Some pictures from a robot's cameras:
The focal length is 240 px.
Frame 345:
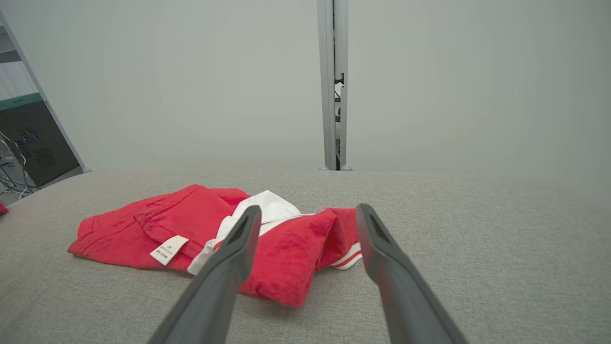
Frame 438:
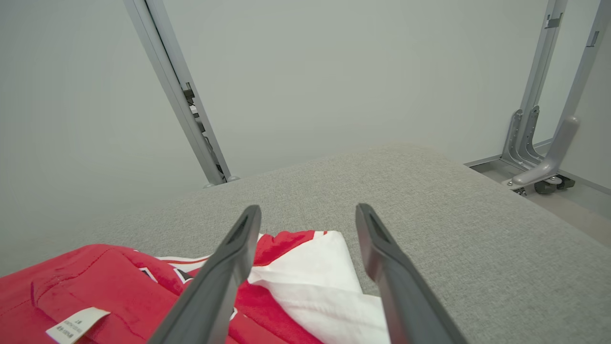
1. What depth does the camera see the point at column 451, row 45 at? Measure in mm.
Approx. 595 mm.
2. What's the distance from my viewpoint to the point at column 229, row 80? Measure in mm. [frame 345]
Approx. 630 mm.
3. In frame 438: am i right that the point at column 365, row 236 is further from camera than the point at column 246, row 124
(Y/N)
N.
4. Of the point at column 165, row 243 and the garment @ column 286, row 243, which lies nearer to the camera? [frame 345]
The garment @ column 286, row 243.
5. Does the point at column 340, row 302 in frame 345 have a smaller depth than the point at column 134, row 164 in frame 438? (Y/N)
Y.
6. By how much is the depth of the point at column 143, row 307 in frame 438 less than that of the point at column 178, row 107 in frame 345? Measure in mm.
517 mm.
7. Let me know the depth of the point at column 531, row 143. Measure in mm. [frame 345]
Approx. 558 mm.
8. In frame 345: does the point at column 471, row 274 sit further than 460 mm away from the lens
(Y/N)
N.
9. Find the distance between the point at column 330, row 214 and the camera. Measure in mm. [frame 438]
Approx. 268 mm.
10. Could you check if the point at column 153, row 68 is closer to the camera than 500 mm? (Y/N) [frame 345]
N.
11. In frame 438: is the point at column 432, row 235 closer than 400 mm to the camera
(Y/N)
Y.
